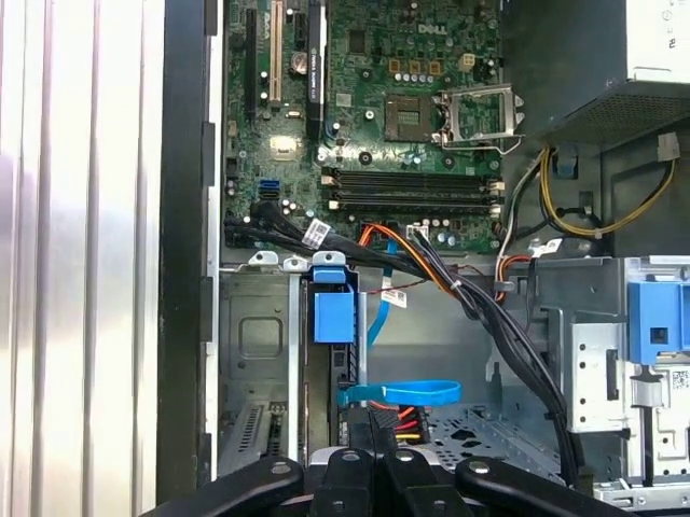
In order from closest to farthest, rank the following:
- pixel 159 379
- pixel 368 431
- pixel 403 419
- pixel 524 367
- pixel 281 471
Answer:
pixel 281 471, pixel 368 431, pixel 159 379, pixel 403 419, pixel 524 367

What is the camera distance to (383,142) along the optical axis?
37.7 centimetres

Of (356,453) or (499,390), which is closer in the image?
(356,453)

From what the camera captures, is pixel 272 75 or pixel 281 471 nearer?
pixel 281 471

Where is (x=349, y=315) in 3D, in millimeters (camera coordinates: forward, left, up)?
(228, -4, -27)

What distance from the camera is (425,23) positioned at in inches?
15.17

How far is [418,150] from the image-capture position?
38.0 cm

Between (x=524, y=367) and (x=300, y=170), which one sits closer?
(x=524, y=367)

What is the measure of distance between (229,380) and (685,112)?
0.401 meters

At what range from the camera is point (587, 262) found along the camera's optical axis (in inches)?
10.46

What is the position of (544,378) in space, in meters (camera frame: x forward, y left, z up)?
(0.276, -0.131, -0.074)

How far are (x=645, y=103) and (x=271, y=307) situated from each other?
0.317 m

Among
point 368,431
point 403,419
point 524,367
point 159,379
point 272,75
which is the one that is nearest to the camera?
point 368,431

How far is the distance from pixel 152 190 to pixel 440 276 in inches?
10.02

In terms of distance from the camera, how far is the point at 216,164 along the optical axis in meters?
0.212

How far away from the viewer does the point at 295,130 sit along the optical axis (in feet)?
1.207

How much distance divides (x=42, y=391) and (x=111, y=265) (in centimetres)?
11.9

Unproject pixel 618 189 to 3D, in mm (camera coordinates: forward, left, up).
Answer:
(389, -253, 70)

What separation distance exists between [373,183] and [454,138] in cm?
8.5

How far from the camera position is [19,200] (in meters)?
0.358

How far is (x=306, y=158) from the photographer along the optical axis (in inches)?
14.48

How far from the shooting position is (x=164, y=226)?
0.201m

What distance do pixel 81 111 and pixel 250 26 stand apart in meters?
0.164
